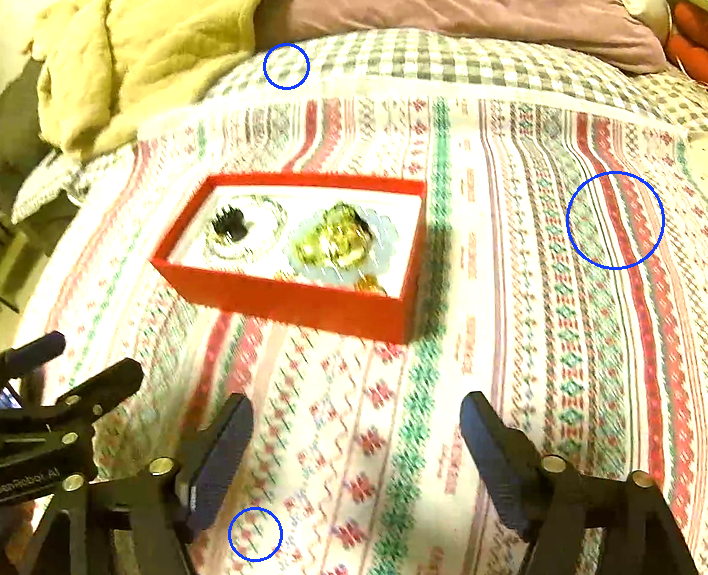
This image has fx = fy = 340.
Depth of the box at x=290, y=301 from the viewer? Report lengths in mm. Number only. 196
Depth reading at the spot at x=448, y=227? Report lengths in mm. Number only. 251
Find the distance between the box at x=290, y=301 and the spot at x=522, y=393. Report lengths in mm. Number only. 147
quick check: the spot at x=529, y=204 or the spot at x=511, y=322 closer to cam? spot at x=511, y=322
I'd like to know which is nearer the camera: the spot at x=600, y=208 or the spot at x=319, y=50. spot at x=600, y=208
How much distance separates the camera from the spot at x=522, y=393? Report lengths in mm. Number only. 171
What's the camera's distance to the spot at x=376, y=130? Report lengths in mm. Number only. 346
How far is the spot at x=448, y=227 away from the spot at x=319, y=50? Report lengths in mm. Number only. 376
